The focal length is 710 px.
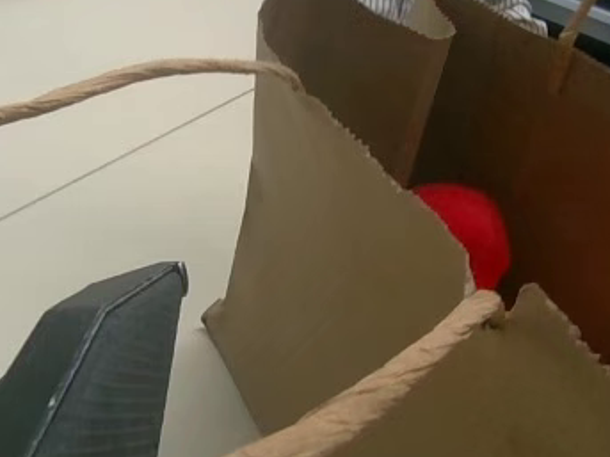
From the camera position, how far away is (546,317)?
12.2 centimetres

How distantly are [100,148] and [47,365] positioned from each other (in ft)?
1.193

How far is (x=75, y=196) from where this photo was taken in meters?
0.368

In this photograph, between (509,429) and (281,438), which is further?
(509,429)

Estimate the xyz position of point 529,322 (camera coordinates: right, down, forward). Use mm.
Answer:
(41, 17, 127)

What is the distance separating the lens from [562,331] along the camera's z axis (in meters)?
0.120

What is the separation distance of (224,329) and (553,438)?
0.561 ft

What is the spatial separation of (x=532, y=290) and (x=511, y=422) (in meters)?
0.030

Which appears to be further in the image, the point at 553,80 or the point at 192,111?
the point at 192,111

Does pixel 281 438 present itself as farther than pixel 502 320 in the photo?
No

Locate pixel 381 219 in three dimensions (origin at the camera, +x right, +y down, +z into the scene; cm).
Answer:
(1.7, -0.2, 15.9)

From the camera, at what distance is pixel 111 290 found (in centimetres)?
8.2

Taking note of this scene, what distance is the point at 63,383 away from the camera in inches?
2.53

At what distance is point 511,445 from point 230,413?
0.494 feet

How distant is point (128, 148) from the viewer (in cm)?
42.1

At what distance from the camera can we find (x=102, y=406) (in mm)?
70

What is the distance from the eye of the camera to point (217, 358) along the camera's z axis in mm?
291
